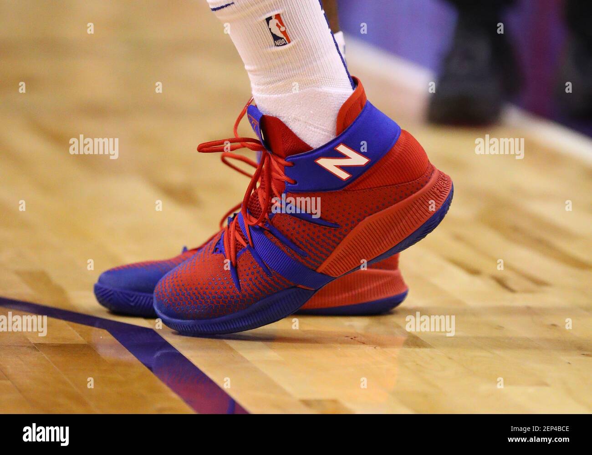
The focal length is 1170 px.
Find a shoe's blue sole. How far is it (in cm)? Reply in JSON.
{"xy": [289, 295], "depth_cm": 115.8}
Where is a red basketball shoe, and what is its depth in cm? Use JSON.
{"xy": [299, 236], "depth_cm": 113.9}
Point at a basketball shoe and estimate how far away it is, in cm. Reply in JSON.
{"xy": [324, 302], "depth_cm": 127.9}
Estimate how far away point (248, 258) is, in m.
1.170
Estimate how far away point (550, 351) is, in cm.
116.5
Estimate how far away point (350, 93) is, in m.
1.119
